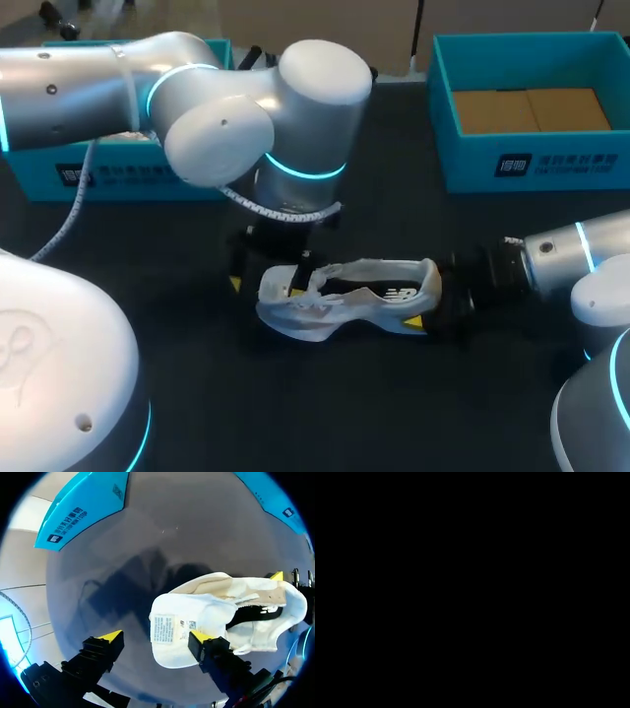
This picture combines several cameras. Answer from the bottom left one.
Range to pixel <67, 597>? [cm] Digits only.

26.3

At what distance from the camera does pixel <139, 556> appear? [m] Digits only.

0.190

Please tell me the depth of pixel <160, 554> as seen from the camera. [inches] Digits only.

7.1

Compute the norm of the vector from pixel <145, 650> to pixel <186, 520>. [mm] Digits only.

284

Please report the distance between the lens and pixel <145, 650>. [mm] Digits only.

205

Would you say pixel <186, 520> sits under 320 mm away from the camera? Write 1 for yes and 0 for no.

1

